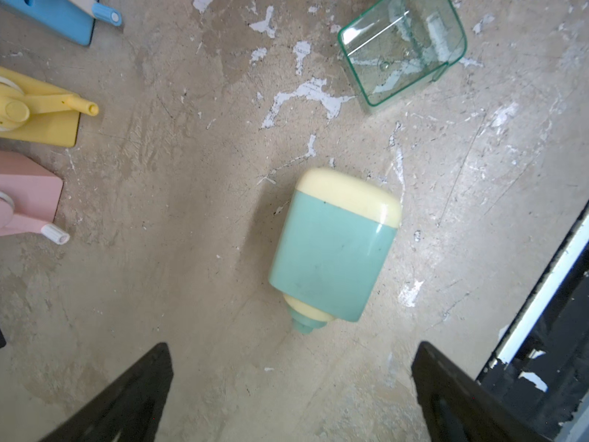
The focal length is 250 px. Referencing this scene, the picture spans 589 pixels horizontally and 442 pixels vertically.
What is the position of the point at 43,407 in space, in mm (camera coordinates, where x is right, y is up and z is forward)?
(-285, -198, 285)

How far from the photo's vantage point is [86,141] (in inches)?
9.20

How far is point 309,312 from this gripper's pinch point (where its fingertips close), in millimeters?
35

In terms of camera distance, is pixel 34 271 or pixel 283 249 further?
pixel 34 271

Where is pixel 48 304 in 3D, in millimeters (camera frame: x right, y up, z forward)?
(-263, -83, 266)

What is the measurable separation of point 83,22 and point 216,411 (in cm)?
34.4

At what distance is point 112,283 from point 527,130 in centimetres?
36.5

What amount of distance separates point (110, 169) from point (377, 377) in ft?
0.959

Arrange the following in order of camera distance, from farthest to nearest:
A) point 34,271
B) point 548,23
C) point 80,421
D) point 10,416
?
point 10,416 → point 34,271 → point 548,23 → point 80,421

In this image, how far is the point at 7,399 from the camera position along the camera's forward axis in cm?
29.5

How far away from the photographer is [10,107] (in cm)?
16.6

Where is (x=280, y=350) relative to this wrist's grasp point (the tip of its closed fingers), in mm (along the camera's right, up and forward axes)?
(-13, -57, 123)

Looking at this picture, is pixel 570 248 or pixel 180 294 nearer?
pixel 570 248

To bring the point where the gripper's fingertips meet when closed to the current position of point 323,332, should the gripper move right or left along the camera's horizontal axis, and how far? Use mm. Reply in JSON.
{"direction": "right", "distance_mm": 23}

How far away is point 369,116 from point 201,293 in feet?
0.653

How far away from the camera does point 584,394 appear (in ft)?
0.570

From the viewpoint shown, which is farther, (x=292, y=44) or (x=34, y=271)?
(x=34, y=271)

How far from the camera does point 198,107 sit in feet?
0.682

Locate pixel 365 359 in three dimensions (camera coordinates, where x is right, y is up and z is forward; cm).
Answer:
(5.8, -10.6, 20.5)

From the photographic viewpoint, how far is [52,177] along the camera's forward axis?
23.2 centimetres

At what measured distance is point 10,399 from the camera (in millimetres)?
295

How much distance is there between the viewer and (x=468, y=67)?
0.167 metres

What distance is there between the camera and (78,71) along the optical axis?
0.226 meters

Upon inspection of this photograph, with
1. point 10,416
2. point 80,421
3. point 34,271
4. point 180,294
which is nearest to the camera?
point 80,421

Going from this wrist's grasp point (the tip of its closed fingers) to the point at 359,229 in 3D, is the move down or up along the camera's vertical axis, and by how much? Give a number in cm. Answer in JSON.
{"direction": "up", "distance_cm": 4.5}

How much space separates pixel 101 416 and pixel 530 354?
9.88 inches

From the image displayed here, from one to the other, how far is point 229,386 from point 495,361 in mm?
220
